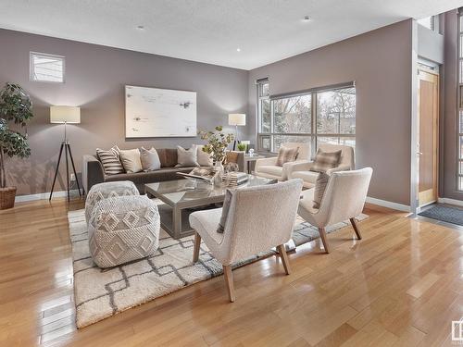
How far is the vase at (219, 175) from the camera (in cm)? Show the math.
Edges: (220, 162), (217, 186)
Actual size ≈ 30.6 cm
Size in the image = √((220 - 217)² + (186 - 162)²) = 24 px
Focal length ≈ 280 px
Depth = focal length × actual size / size in the image = 280 × 30.6 / 24 = 357.0 cm
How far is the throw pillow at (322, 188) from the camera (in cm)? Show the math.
Edges: (325, 172), (313, 208)
Actual size ≈ 33.6 cm
Size in the image = √((325 - 313)² + (208 - 172)²) = 38 px
Depth = focal length × actual size / size in the image = 280 × 33.6 / 38 = 247.6 cm
